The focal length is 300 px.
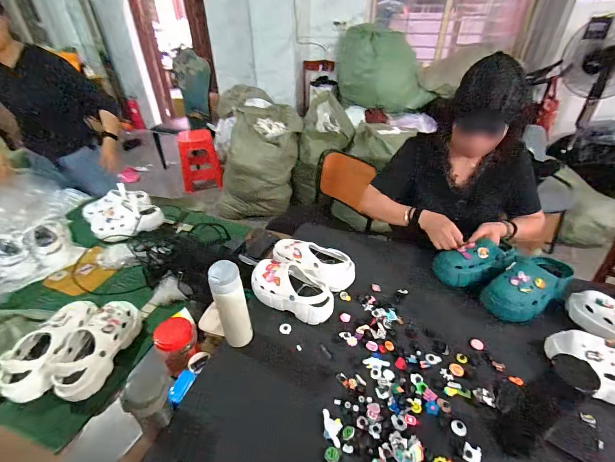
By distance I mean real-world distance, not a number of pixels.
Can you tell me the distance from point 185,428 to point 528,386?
0.705 metres

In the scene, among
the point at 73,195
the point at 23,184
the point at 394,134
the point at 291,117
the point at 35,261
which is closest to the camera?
the point at 35,261

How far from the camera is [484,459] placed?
21.30 inches

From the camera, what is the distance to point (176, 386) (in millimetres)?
645

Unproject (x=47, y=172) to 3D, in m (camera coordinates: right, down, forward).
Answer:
(-1.238, -0.281, 1.442)

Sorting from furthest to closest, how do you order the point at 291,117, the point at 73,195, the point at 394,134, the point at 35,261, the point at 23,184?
the point at 291,117 > the point at 394,134 > the point at 73,195 > the point at 23,184 > the point at 35,261

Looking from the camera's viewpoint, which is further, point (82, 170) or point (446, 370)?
point (82, 170)

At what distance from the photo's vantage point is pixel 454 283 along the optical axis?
0.836 metres

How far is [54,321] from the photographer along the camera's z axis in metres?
0.793

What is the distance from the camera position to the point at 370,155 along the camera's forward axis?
203.4 cm

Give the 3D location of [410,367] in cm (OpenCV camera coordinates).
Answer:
(22.9, 30.4, 67.3)

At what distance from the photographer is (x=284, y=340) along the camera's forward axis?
0.743 metres

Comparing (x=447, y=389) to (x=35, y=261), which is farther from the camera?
(x=35, y=261)

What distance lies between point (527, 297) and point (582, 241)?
1.768 meters

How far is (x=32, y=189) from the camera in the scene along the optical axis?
133.1cm

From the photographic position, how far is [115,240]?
43.82 inches

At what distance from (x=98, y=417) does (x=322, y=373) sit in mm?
506

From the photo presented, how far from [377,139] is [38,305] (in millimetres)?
1917

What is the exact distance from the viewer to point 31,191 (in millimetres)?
1326

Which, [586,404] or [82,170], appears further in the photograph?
[82,170]

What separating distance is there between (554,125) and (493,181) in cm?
178.1

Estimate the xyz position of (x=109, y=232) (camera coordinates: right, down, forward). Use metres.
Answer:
(-0.735, 0.006, 1.122)

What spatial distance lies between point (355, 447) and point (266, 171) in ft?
6.354
